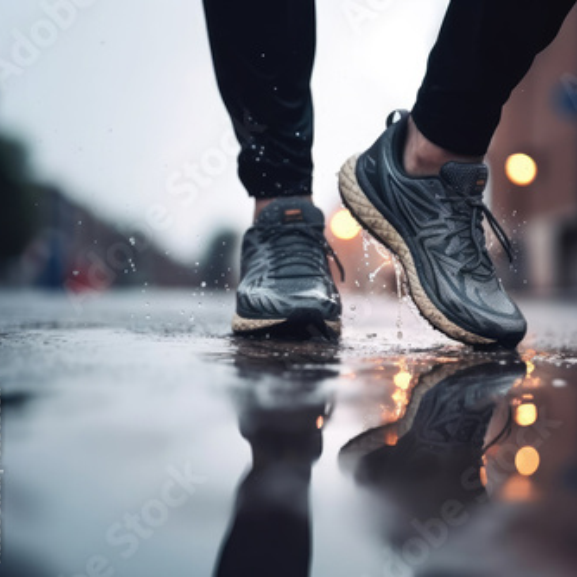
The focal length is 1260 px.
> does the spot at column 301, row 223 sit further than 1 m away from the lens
yes
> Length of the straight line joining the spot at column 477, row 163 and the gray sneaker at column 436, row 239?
0.08 m
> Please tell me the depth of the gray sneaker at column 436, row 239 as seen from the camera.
1.24 m
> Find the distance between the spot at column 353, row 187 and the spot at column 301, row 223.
0.07 m
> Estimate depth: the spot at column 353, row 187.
1.33 m
